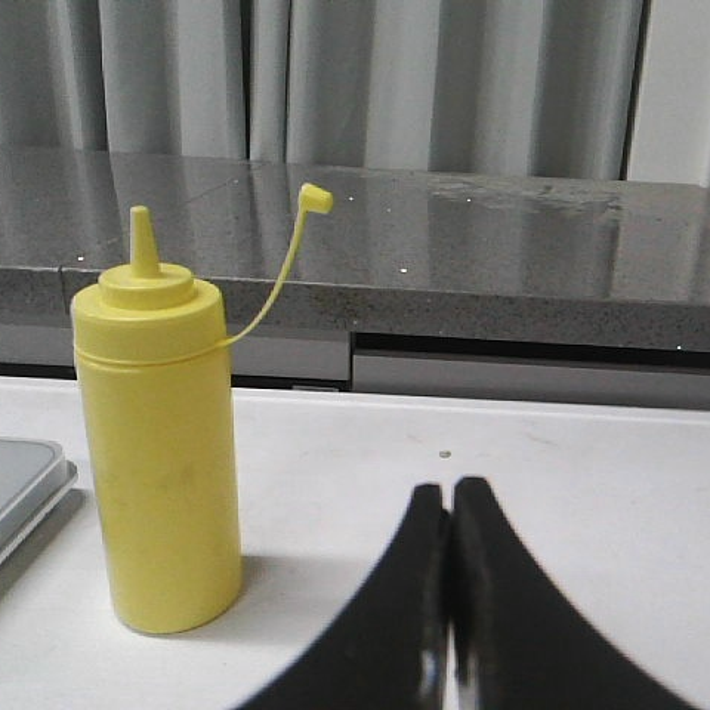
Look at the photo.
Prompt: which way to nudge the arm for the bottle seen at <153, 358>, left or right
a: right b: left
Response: b

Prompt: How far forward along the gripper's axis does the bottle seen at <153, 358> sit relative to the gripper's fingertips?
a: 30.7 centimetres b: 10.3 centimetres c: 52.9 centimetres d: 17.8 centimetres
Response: d

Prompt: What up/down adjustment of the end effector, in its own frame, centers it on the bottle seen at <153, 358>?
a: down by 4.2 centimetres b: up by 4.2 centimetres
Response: a

